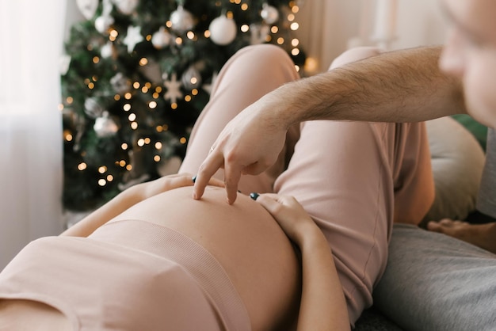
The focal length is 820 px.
The depth of the cushion is 2.15m.
The direct distance between the cushion at (453, 169) and the hanging snowflake ornament at (173, 89) works out to 1.03m.
The distance between the lens and the white ball ornament at (223, 30) is 2.63m.
From the spot at pixel (224, 222) to the white ball ornament at (223, 30) it is 1.32m.
For the spot at pixel (66, 54) versus the spot at pixel (224, 222), closer to the camera is the spot at pixel (224, 222).
